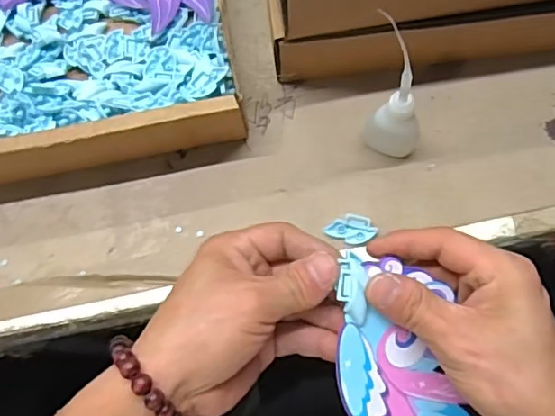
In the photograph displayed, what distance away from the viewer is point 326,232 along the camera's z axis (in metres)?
0.369

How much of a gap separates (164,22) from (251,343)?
0.253 m

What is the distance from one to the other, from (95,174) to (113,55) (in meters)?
0.091

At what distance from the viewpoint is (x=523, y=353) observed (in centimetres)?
26.0

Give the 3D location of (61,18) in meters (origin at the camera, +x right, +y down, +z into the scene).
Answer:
(-0.166, -0.146, 0.416)

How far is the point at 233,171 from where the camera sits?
1.275 feet

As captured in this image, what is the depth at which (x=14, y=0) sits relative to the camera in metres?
0.413

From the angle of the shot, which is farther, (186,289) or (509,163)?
(509,163)

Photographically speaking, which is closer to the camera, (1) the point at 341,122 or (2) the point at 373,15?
(2) the point at 373,15

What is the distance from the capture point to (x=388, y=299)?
0.937 ft

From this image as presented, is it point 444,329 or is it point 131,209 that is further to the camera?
point 131,209

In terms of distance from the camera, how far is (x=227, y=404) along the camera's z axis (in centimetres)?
29.1

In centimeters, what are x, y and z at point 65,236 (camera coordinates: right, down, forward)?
(-14.4, 1.9, 38.1)

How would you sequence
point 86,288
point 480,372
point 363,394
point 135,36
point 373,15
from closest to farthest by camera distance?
point 480,372 → point 363,394 → point 373,15 → point 86,288 → point 135,36

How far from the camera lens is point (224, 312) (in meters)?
0.272

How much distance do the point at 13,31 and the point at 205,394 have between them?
31.1 cm

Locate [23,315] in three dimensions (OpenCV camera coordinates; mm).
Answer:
(-164, 69, 369)

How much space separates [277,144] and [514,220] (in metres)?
0.168

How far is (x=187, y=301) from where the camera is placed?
27.4cm

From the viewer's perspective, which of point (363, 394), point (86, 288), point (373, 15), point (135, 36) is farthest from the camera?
point (135, 36)

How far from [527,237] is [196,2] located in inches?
11.45

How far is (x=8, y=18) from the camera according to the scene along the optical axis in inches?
16.28

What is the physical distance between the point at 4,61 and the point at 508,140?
369mm
